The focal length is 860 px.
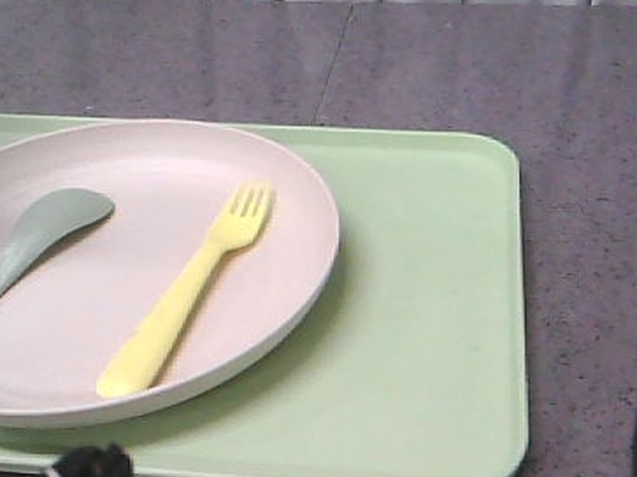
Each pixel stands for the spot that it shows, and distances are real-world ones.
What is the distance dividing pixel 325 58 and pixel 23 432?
37.6cm

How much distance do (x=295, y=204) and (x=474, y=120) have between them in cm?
16.3

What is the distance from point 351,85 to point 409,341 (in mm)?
268

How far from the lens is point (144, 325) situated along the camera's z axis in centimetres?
39.2

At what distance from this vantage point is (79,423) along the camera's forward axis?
33.4cm

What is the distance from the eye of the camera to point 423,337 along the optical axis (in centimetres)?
38.8

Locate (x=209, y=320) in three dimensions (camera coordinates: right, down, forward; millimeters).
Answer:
(-51, 38, 406)

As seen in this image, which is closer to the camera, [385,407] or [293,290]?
[385,407]

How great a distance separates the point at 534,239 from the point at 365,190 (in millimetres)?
99

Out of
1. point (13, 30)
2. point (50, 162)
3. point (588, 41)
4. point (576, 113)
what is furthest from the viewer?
point (13, 30)

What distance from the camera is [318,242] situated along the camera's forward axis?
16.56 inches

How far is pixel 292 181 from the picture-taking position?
461 mm

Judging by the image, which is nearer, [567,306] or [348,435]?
[348,435]

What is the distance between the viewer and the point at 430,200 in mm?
478

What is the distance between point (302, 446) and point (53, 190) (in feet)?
0.748

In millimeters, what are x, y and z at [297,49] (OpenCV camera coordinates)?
(-16, -142, 658)

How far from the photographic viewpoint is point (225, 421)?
1.168 ft

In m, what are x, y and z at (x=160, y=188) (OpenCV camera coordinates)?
(-0.088, -0.028, 0.490)

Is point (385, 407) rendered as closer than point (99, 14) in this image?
Yes

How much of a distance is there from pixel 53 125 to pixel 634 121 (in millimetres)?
367

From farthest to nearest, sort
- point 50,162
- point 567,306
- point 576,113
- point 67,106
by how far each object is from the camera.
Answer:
1. point 67,106
2. point 576,113
3. point 50,162
4. point 567,306

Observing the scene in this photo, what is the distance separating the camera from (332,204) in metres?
0.421

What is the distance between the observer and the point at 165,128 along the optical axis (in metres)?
0.501
